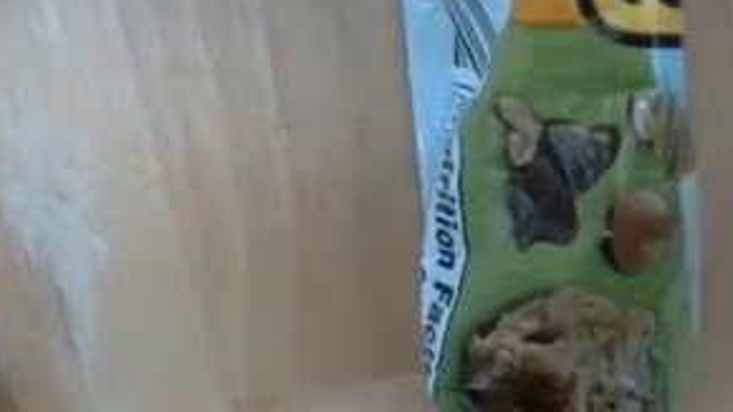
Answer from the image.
Of point column 448, row 241 and point column 120, row 238, which lies nearer to the camera?

Closer: point column 448, row 241

Work out how far point column 329, row 286 is from the camera's viewpoint. Use inches.

Point column 329, row 286 sits about 3.7 in away.

If you measured straight from point column 24, row 332 to the green-and-orange wrapper near column 557, row 155 with a ruler, what would you get? Use inches.

I'd say 2.5 in.

